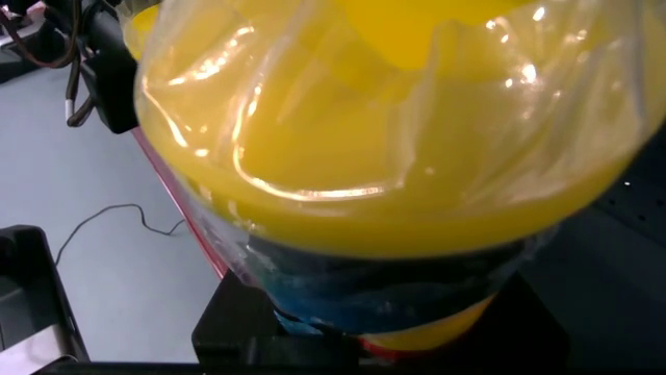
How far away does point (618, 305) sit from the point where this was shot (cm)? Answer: 25.6 cm.
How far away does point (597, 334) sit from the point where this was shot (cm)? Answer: 24.3 cm.
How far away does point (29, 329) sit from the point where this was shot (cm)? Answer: 46.6 cm.
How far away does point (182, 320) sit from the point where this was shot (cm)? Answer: 118.6 cm.
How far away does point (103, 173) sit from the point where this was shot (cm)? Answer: 163.6 cm.
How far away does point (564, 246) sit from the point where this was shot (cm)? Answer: 28.9 cm.
